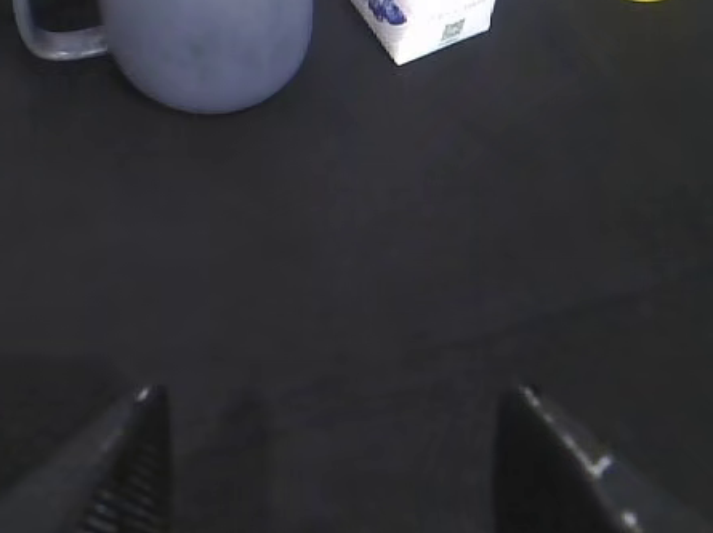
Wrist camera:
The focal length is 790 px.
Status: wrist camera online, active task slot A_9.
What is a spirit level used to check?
A spirit level is used to check whether a surface is perfectly horizontal or vertical.
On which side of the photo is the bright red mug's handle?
Left side, but the mug is greyish-blue.
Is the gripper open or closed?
It is open.
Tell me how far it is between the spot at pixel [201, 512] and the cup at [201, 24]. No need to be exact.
That's roughly 7 inches.
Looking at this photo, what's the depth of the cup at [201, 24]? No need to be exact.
Looks like 11 inches.
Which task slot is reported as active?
The active task slot is A_9.
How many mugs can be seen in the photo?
One mug.
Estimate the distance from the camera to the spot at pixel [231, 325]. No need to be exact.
About 11 inches.
